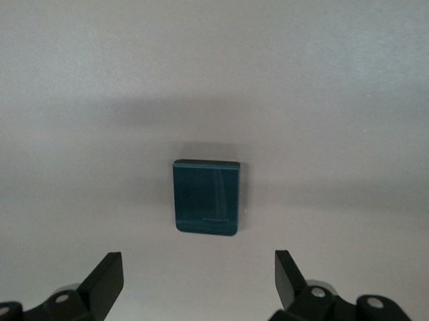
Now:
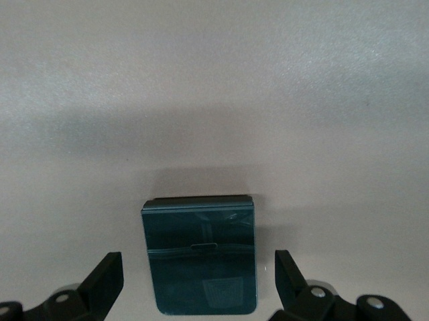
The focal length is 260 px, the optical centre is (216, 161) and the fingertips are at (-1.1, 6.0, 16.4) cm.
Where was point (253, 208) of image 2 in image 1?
[239, 170]
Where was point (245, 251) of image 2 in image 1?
[232, 196]
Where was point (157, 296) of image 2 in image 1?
[177, 220]
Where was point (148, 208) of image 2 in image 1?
[177, 164]
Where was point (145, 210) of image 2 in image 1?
[175, 165]
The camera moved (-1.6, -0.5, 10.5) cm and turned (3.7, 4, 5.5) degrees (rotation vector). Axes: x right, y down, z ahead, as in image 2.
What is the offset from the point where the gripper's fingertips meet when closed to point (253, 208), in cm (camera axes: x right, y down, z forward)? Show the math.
Match in image 1: (239, 170)
Lens distortion: small
Without the rotation = (239, 170) rotated by (-3.7, -4, -5.5) degrees = (222, 185)
Disparity in x = 222 - 253 = -31 px
Pixels from centre = 222 - 216 = 6 px
Depth = (focal length * move right - pixels from centre * move ahead) / disparity = (260 * (-1.6) - 6 * 10.5) / (-31) = (-416 - 63) / (-31) = -479 / (-31) = 15.5 cm
Right of the camera = (x - centre x) * depth / focal length = (253 - 216) * 15.5 / 260 = 2.2 cm
Down from the camera = (y - centre y) * depth / focal length = (208 - 161) * 15.5 / 260 = 2.8 cm
Offset = (right, down, depth) - fingertips = (2.2, 2.8, 15.5) - (-1.1, 6.0, 16.4) = (3.3, -3.2, -0.9) cm
Between the fingers? no
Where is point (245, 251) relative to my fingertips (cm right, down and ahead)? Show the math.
Match in image 1: (232, 196)
Lens distortion: small
Without the rotation = (232, 196) rotated by (-3.7, -4, -5.5) degrees = (218, 212)
Disparity in y = 212 - 251 = -39 px
Pixels from centre = 212 - 161 = 51 px
Depth = (focal length * move down - pixels from centre * move ahead) / disparity = (260 * (-0.5) - 51 * 10.5) / (-39) = (-130 - 535.5) / (-39) = -665.5 / (-39) = 17.1 cm
Right of the camera = (x - centre x) * depth / focal length = (245 - 216) * 17.1 / 260 = 1.9 cm
Down from the camera = (y - centre y) * depth / focal length = (251 - 161) * 17.1 / 260 = 5.9 cm
Offset = (right, down, depth) - fingertips = (1.9, 5.9, 17.1) - (-1.1, 6.0, 16.4) = (3.0, -0.1, 0.7) cm
Between the fingers? maybe
